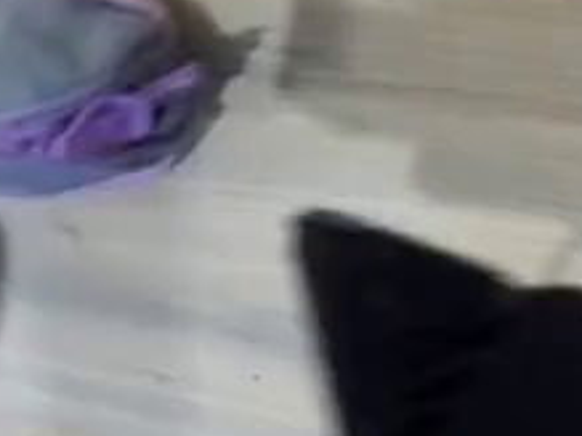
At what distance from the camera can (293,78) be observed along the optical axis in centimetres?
36.2

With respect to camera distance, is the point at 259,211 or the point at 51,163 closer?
the point at 51,163

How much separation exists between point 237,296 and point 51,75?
0.470 feet

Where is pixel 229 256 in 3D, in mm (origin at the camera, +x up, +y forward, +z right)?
(-16, 396, -25)

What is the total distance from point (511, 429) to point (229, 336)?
27.5cm

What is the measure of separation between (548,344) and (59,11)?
8.10 inches

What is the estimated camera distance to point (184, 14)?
36.2 cm

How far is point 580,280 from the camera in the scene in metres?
0.366

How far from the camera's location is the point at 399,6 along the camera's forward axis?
1.126 feet

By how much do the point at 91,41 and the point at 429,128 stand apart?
0.412 ft

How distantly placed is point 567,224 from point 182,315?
0.156 metres

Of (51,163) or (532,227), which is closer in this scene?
(51,163)

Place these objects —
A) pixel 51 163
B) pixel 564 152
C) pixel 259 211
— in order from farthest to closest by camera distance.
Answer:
pixel 259 211, pixel 564 152, pixel 51 163

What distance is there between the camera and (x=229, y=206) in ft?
1.271

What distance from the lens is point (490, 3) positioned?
337 mm

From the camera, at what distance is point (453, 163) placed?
0.360 meters

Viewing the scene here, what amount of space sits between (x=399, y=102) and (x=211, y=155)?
0.249 feet

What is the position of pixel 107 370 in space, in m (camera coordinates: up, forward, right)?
(-0.069, 0.432, -0.082)

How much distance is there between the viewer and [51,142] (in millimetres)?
301

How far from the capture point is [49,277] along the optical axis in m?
0.422

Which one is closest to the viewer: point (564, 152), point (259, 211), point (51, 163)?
point (51, 163)

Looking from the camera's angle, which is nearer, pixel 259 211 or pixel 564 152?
pixel 564 152

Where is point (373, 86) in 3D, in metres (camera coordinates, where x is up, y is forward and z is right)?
(0.048, 0.356, 0.029)
